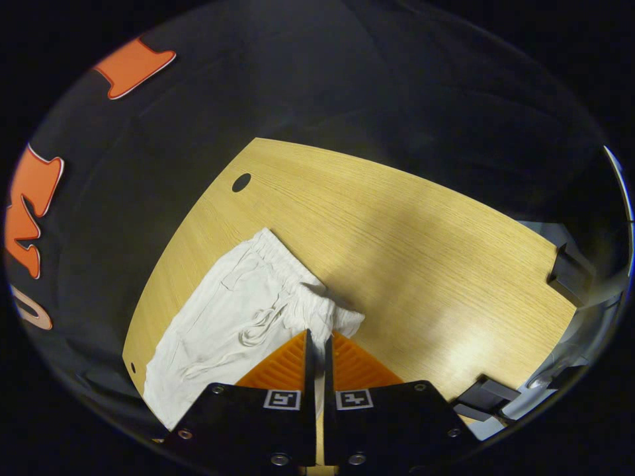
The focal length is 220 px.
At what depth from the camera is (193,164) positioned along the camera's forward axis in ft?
1.384

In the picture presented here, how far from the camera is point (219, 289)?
0.305 m

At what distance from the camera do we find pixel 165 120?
28.1 centimetres

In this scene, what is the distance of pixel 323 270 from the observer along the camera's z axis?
0.833ft

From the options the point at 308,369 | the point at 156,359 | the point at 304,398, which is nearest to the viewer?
the point at 304,398

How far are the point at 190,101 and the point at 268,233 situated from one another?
0.380 meters

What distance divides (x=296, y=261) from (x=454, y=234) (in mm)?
196

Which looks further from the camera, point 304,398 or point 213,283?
point 213,283

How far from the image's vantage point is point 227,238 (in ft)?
1.187

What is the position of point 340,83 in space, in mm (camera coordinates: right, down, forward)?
(69, -502, 448)

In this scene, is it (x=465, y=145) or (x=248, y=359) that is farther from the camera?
(x=465, y=145)

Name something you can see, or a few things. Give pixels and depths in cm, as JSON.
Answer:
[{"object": "table", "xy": [419, 264], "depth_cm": 20.7}, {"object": "elastic waist", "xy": [300, 291], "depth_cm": 17.3}]

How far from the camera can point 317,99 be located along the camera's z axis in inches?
19.01

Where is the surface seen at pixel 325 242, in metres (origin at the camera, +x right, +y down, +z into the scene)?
(0.010, 0.007, 0.271)

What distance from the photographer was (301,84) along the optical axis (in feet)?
1.420

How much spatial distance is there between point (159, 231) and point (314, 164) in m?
0.433

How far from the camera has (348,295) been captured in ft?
0.740

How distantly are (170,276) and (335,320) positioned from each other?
437 millimetres
